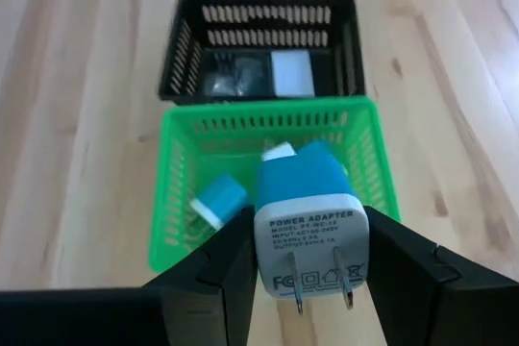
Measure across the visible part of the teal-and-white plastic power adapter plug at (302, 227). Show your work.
Physical size ≈ 3.2 cm
Edges: (253, 230), (369, 223)
Apparent size = √((369 - 253)² + (230 - 223)²) = 116 px
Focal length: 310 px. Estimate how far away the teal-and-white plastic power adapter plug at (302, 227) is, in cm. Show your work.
Depth = focal length · physical size / apparent size = 310 · 3.2 / 116 = 8.6 cm
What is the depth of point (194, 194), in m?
0.249
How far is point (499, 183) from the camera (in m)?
0.262
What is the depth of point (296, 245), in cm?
8.7
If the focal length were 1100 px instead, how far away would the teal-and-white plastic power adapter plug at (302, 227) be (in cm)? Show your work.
Depth = focal length · physical size / apparent size = 1100 · 3.2 / 116 = 30.3 cm
